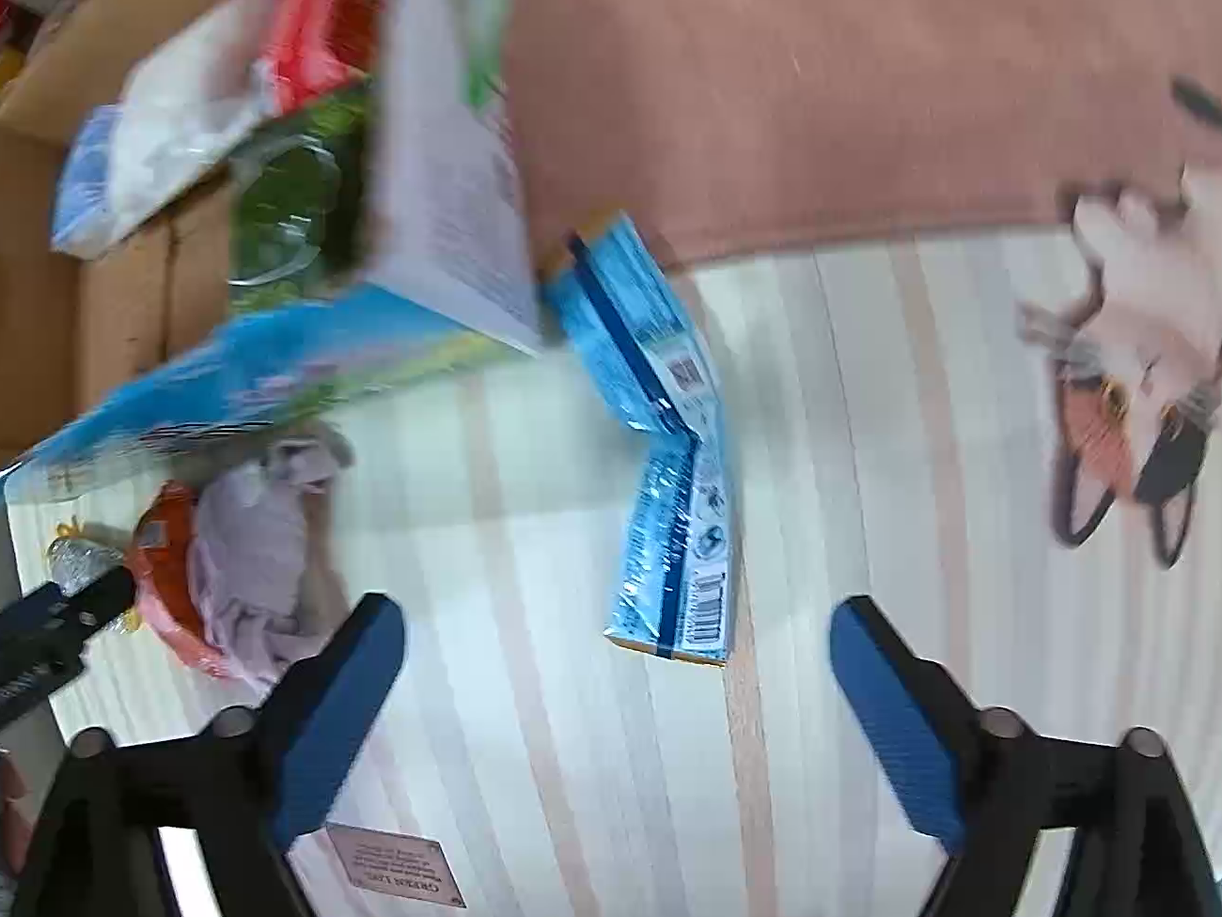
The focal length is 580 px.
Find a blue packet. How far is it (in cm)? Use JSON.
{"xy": [632, 335], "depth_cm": 18.8}
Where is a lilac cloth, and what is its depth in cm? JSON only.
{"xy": [245, 560], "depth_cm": 20.3}
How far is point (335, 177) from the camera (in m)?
0.164
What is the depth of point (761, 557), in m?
0.195
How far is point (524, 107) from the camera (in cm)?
20.3
